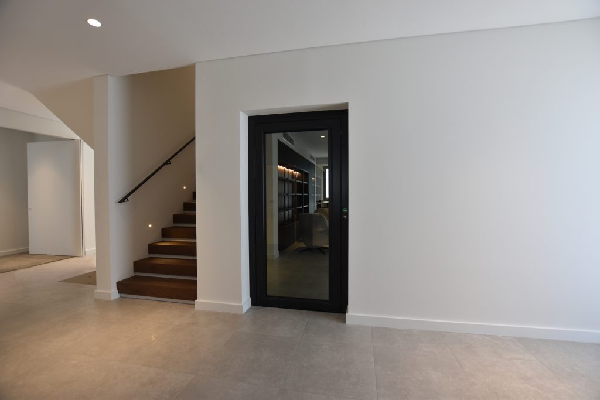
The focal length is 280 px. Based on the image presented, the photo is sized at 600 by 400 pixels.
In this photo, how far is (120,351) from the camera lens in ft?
7.71

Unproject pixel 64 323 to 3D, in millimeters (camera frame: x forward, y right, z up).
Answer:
(2881, -2449, -1284)

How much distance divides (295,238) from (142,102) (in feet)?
10.1

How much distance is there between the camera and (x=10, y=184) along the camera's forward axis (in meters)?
6.28

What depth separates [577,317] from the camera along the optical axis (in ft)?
8.10

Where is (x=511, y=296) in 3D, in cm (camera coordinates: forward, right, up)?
(257, 196, -89)

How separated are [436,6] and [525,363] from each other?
2.89 m

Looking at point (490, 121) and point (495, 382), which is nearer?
point (495, 382)

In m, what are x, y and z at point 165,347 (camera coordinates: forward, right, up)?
(2.40, -1.16, -1.28)

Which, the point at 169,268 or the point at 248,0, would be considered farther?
the point at 169,268

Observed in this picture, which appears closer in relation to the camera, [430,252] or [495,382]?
[495,382]

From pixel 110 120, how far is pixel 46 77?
3.57 ft

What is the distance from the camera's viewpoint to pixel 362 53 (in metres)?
2.77

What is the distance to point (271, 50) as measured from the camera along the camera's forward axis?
2916 millimetres

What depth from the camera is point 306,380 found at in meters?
1.95

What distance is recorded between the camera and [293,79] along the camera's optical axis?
2910 mm

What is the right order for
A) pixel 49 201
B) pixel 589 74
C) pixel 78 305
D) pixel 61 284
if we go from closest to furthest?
pixel 589 74
pixel 78 305
pixel 61 284
pixel 49 201

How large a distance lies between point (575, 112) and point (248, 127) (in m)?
3.13

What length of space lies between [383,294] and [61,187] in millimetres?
6843

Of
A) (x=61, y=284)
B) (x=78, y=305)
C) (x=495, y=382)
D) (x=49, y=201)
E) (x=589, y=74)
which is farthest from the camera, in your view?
(x=49, y=201)

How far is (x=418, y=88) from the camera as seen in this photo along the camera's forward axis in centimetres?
268

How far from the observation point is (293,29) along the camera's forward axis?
254cm

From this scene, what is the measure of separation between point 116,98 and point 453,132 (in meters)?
4.07
